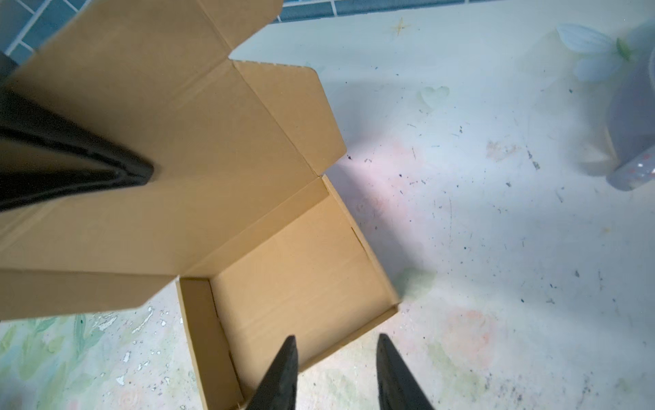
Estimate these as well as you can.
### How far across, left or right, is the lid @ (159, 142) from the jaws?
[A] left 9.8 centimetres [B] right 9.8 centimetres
A

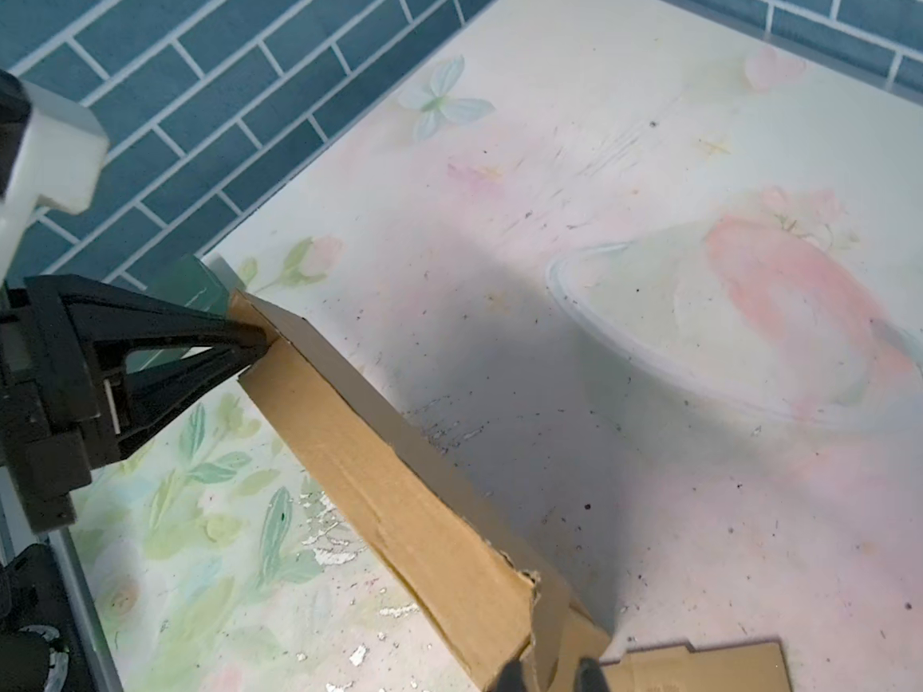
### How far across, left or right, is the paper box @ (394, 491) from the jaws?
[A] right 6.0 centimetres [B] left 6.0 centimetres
B

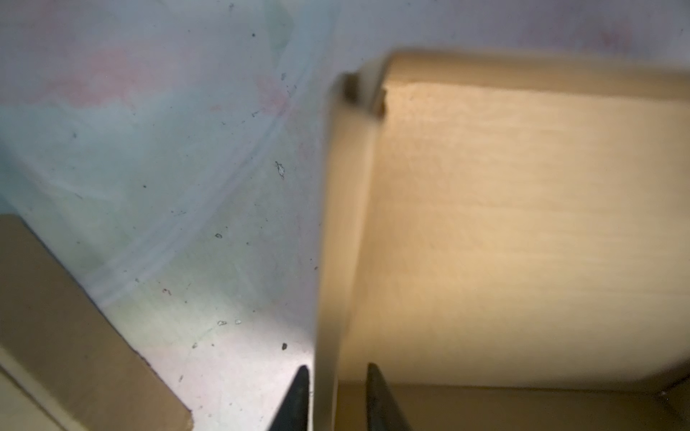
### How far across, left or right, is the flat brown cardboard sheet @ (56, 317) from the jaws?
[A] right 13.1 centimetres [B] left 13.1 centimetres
B

